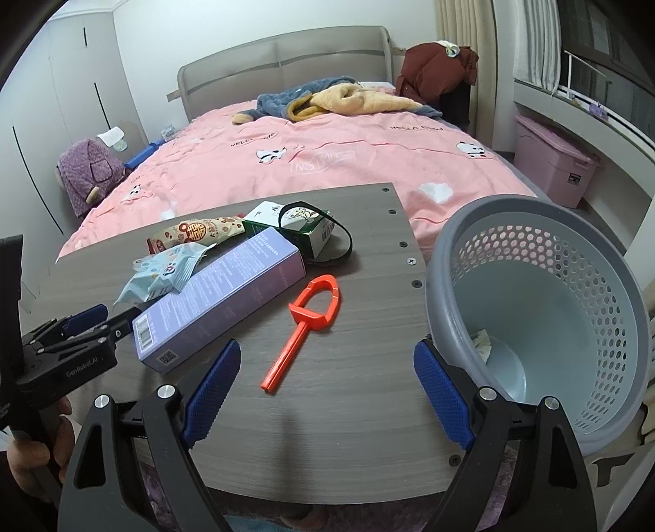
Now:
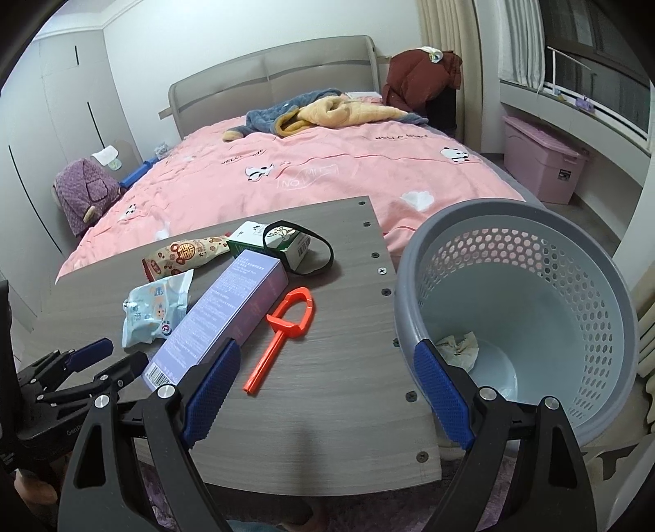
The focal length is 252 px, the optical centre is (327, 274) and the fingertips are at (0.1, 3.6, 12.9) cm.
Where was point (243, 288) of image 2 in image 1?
[249, 270]
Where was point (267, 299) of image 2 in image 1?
[272, 284]
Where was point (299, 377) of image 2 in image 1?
[319, 374]
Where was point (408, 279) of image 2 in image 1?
[443, 270]
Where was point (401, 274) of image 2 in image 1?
[435, 264]
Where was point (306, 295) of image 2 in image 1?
[332, 283]
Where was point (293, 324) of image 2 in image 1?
[318, 315]
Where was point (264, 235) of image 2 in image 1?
[279, 217]
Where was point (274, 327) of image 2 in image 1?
[297, 317]
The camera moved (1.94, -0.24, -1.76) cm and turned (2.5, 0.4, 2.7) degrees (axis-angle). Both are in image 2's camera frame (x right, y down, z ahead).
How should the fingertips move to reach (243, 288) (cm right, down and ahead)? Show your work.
Match in image 1: (249, 270)
Lens distortion: too large to triangulate
Depth by eye ≈ 19.5 cm
Right of the camera ≈ -6.8 cm
Down from the camera ≈ 1.1 cm
From the fingertips = (right, down, depth) − fingertips = (-6.8, 1.1, 19.5) − (0.1, 3.6, 12.9) = (-6.9, -2.5, 6.6) cm
Between the fingers? no
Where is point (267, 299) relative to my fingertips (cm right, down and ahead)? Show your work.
Match in image 1: (272, 284)
Lens distortion: too large to triangulate
Depth by eye ≈ 21.0 cm
Right of the camera ≈ -5.2 cm
Down from the camera ≈ 2.1 cm
From the fingertips = (right, down, depth) − fingertips = (-5.2, 2.1, 21.0) − (0.1, 3.6, 12.9) = (-5.3, -1.5, 8.1) cm
Between the fingers? no
